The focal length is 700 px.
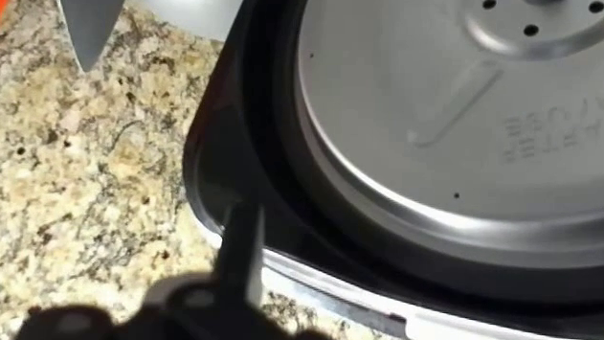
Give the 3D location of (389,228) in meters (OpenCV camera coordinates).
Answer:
(0.025, 0.017, 0.200)

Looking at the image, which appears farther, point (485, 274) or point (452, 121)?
point (452, 121)

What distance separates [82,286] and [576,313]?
31.0 centimetres

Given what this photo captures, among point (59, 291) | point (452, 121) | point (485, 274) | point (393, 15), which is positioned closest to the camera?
point (485, 274)

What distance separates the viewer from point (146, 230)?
1.364 feet

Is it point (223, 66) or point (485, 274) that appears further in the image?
point (223, 66)

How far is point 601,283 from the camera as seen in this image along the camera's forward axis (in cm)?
16.7

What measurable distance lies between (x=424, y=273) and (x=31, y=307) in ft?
0.94

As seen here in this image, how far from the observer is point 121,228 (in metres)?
0.41

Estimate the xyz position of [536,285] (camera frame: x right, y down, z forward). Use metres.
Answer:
(0.059, 0.029, 0.175)

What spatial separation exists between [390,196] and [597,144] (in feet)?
0.19

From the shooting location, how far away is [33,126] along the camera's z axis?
1.379ft

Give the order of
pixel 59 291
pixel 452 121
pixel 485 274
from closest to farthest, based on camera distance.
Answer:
pixel 485 274, pixel 452 121, pixel 59 291

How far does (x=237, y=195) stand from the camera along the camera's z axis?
21.4 cm

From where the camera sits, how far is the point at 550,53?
0.20 m

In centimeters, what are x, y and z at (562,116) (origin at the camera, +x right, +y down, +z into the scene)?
(7.2, -1.5, 19.1)

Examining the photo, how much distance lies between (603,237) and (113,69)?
329 mm

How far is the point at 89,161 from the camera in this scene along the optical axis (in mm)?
420

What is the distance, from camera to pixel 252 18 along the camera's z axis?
0.25 m

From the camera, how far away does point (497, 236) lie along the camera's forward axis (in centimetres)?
18.2

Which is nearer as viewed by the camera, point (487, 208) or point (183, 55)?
point (487, 208)

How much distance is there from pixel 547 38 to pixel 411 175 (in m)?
0.06
